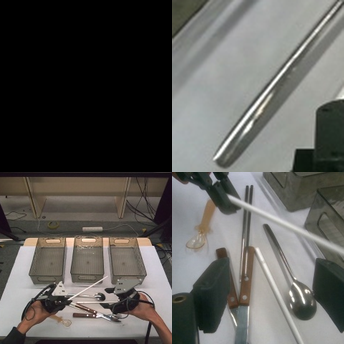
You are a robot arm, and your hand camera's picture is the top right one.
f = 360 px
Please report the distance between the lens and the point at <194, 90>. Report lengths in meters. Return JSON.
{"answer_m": 0.209}
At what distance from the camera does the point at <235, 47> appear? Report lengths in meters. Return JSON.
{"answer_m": 0.215}
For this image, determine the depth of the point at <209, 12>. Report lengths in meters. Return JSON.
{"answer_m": 0.230}
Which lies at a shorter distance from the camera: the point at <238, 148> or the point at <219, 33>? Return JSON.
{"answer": "point at <238, 148>"}
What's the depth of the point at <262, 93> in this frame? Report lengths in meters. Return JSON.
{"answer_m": 0.198}
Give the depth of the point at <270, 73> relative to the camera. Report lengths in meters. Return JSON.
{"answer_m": 0.203}
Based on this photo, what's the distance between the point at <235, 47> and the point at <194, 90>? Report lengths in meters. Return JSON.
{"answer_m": 0.034}
